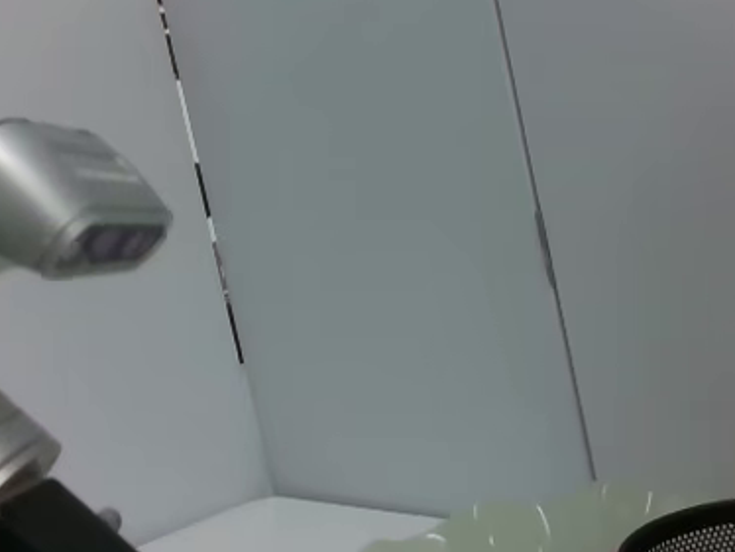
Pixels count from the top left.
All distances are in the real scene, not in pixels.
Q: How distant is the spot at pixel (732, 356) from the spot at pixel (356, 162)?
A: 12.8 inches
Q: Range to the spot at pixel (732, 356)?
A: 25.0 inches
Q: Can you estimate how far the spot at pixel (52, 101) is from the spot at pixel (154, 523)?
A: 13.9 inches
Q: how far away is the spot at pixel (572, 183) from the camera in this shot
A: 27.4 inches
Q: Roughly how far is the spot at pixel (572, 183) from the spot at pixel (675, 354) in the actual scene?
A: 4.6 inches
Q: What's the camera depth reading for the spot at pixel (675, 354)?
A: 26.2 inches
